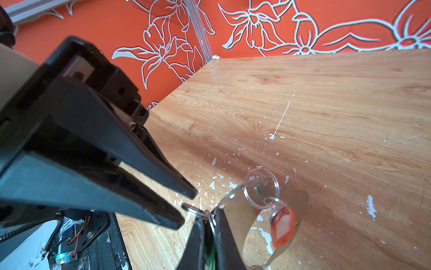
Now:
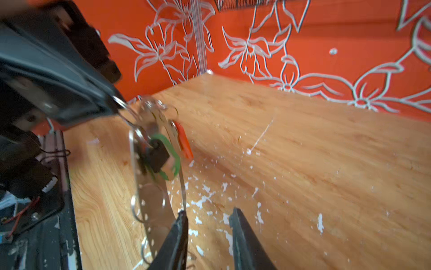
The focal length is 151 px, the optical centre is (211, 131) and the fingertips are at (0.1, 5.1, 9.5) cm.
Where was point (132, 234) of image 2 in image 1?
[171, 242]
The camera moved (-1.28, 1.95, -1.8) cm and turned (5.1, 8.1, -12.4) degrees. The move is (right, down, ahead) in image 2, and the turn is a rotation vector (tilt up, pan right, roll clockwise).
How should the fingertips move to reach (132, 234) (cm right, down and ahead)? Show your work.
In image 1: (171, 242)
Lens distortion: small, but non-square pixels can throw off triangulation
Estimated depth ≈ 25.1 cm
Right of the camera ≈ -13.1 cm
Down from the camera ≈ 15.9 cm
Offset = (right, down, depth) - fingertips = (-13.1, 15.9, 25.1) - (0.1, 5.1, 9.5) = (-13.2, 10.8, 15.6) cm
Is that point where the fingertips would close? no
